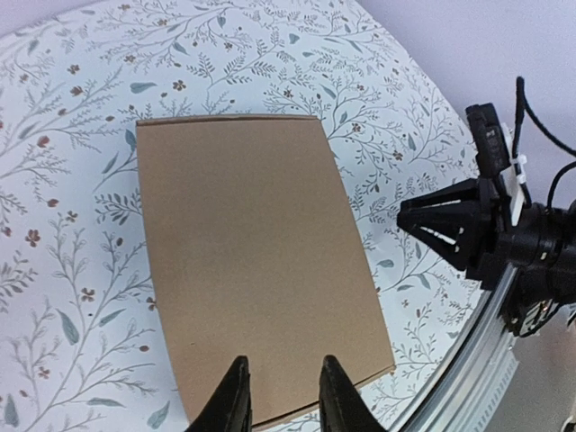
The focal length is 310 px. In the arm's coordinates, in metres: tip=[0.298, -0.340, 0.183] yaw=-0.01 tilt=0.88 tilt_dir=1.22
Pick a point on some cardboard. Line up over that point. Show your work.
Cardboard: at (261, 274)
Where the gripper would land: (220, 346)
Gap right in the image ≈ 0.028 m
Gap up in the image ≈ 0.056 m
Image right, in the arm's axes = (cos(yaw), sin(yaw)) = (cos(-0.01), sin(-0.01)) = (1.000, -0.010)
Image up, in the arm's axes = (-sin(yaw), cos(yaw)) = (0.010, 1.000)
Move = gap right · image right + gap up · image up = 0.028 · (1.000, -0.010) + 0.056 · (0.010, 1.000) = (0.029, 0.056) m
New position = tip + move = (0.298, -0.340) + (0.029, 0.056) = (0.327, -0.284) m
Length of the move = √(0.029² + 0.056²) = 0.063 m
Lined up before the move (within 0.02 m)? 0.063 ≥ 0.02, so no
